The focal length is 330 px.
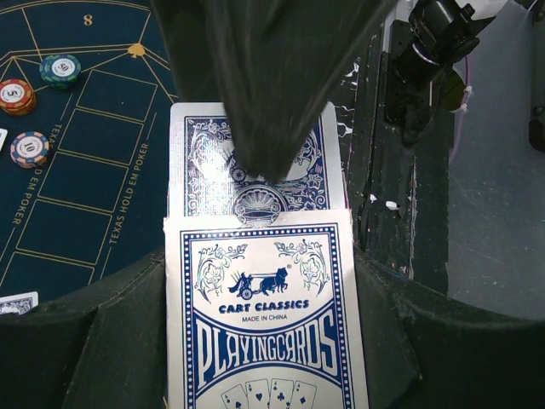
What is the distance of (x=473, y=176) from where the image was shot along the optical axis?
500mm

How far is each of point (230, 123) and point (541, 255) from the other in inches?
22.63

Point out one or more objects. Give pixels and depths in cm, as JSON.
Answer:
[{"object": "blue-backed card", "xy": [197, 162], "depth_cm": 12.1}, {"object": "blue-and-white playing-card box", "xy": [266, 324], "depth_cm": 10.8}]

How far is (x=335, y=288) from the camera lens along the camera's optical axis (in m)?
0.090

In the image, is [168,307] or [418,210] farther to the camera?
[418,210]

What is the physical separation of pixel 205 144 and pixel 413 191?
422mm

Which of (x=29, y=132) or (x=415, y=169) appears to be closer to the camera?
(x=29, y=132)

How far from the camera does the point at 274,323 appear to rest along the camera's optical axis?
108 mm

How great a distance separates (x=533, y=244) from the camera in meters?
0.484

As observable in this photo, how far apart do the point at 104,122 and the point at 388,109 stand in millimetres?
406

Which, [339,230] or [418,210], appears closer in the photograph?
[339,230]

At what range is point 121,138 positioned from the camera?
42.2cm

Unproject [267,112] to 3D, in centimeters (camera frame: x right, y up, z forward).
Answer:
(0.0, 2.4, 8.4)

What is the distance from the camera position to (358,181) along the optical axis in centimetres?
47.1

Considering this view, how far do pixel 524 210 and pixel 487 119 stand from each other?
0.510 ft

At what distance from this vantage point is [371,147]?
0.489 metres

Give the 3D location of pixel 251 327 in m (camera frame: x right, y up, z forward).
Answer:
(-0.005, -0.039, 0.108)

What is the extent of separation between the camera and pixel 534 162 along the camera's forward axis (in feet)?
1.729
